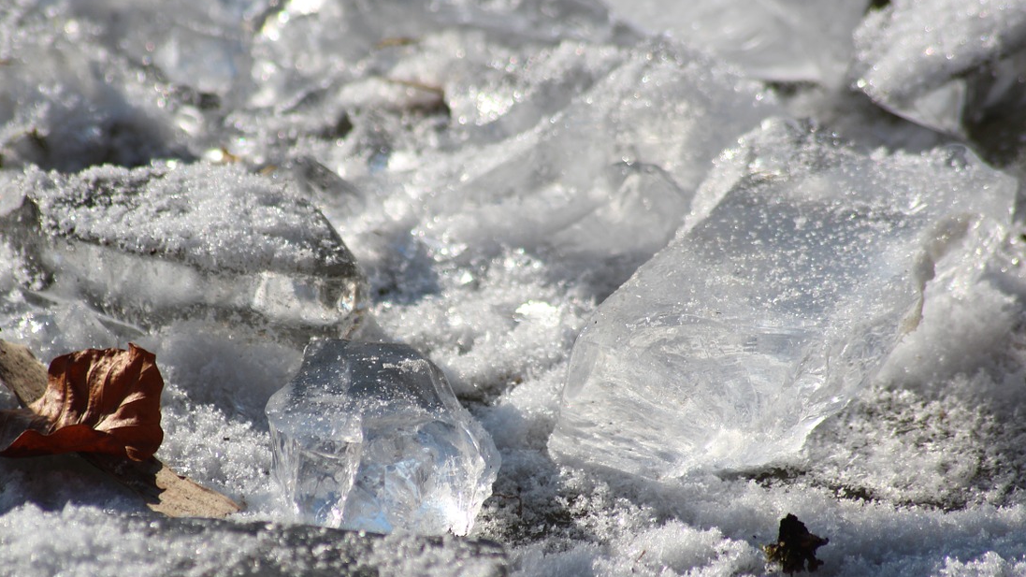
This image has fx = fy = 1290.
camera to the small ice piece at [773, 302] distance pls About 28.6 centimetres
